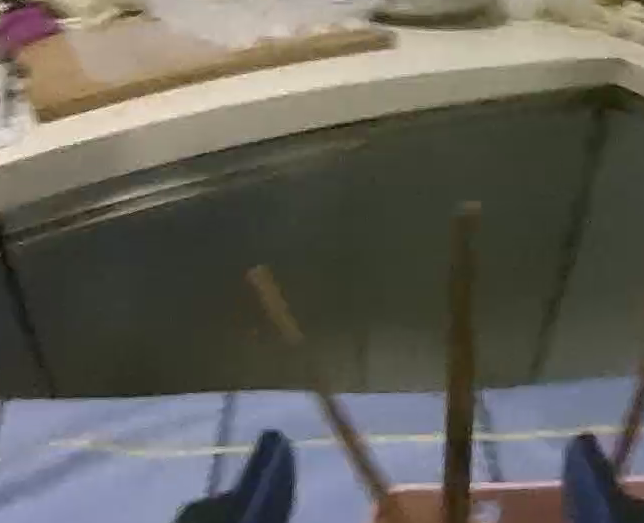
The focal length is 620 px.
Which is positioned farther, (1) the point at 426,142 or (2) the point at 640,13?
(2) the point at 640,13

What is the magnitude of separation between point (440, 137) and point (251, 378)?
1.127ft

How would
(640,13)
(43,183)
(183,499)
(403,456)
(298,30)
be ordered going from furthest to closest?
1. (640,13)
2. (298,30)
3. (43,183)
4. (403,456)
5. (183,499)

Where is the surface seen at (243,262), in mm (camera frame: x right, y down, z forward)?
(-79, 0, 615)

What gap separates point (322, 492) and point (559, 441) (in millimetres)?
155

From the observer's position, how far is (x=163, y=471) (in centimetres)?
33.7

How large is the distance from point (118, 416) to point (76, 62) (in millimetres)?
404

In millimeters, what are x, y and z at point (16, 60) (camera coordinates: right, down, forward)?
(-366, -236, 638)

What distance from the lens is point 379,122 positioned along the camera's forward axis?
619 mm

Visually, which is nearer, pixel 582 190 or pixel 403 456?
pixel 403 456

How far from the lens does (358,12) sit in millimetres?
666

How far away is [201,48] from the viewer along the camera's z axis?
612 mm

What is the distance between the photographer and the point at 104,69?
571 mm

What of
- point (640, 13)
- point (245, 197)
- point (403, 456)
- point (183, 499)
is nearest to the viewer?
point (183, 499)

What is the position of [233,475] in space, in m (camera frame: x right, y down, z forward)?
(-0.054, 0.122, 0.340)

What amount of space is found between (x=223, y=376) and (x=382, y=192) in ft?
0.877

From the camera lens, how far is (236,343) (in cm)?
66.0

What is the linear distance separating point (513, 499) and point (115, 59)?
567mm

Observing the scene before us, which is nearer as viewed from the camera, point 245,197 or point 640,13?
point 245,197

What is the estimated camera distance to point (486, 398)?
1.292 feet

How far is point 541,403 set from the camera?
1.275 feet

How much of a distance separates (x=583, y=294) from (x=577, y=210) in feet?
0.469

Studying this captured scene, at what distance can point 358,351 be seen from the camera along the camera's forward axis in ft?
2.525
